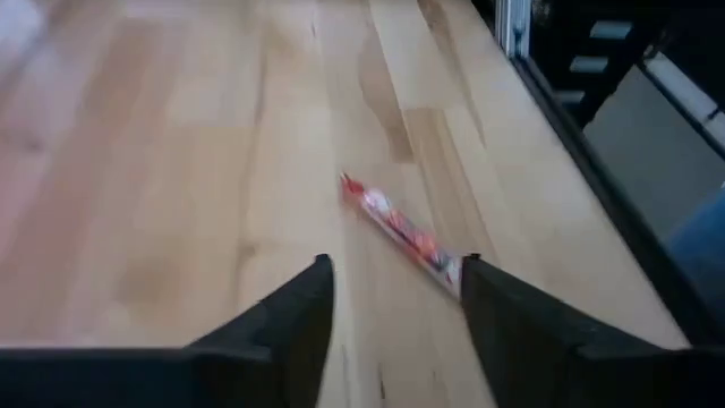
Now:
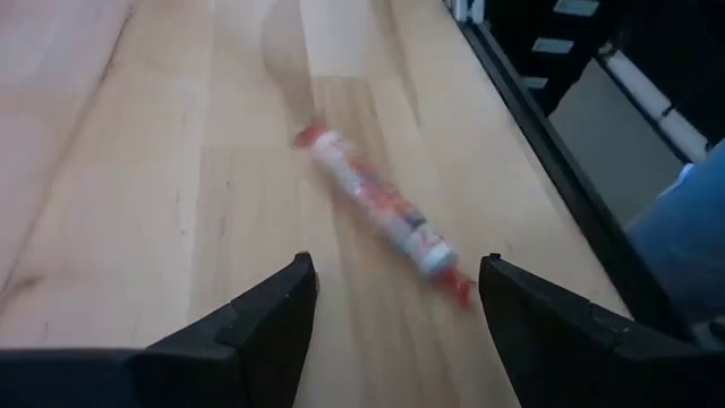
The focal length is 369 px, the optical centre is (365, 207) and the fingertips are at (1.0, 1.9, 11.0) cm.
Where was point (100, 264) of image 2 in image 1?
[288, 237]
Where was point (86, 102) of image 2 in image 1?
[253, 131]
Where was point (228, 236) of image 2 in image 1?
[362, 220]
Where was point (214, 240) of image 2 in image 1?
[354, 223]
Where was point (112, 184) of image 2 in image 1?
[283, 186]
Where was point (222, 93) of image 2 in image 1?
[339, 122]
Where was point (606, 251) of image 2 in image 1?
[642, 254]
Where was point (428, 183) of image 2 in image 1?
[494, 190]
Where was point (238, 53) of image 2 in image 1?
[344, 89]
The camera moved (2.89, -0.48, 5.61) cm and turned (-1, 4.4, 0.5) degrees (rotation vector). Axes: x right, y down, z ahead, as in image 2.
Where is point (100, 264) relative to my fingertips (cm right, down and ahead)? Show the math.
In image 1: (288, 237)
Lens distortion: small
Without the rotation = (288, 237) rotated by (1, -4.4, -0.5) degrees = (258, 232)
Shift in x = 258 − 100 = 158 px
Pixels from centre = 258 − 365 = -107 px
Depth = (focal length × move right − pixels from centre × move ahead) / shift = (369 × 2.89 − (-107) × 5.61) / 158 = (1066.41 − (-600.27)) / 158 = 1666.68 / 158 = 10.5 cm
Right of the camera = (x − centre x) × depth / focal length = (100 − 365) × 10.5 / 369 = -7.5 cm
Down from the camera = (y − centre y) × depth / focal length = (264 − 207) × 10.5 / 369 = 1.6 cm
From the fingertips = (right, down, depth) − fingertips = (-7.5, 1.6, 10.5) − (1.0, 1.9, 11.0) = (-8.5, -0.3, -0.5) cm
Between the fingers? no
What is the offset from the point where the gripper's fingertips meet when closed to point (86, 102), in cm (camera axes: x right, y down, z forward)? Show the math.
In image 1: (253, 131)
Lens distortion: small
Without the rotation = (253, 131) rotated by (1, -4.4, -0.5) degrees = (220, 123)
Shift in x = 220 − 86 = 134 px
Pixels from centre = 220 − 365 = -145 px
Depth = (focal length × move right − pixels from centre × move ahead) / shift = (369 × 2.89 − (-145) × 5.61) / 134 = (1066.41 − (-813.45)) / 134 = 1879.86 / 134 = 14.0 cm
Right of the camera ≈ -10.8 cm
Down from the camera ≈ -4.0 cm
From the fingertips = (right, down, depth) − fingertips = (-10.8, -4.0, 14.0) − (1.0, 1.9, 11.0) = (-11.8, -5.9, 3.0) cm
Between the fingers? no
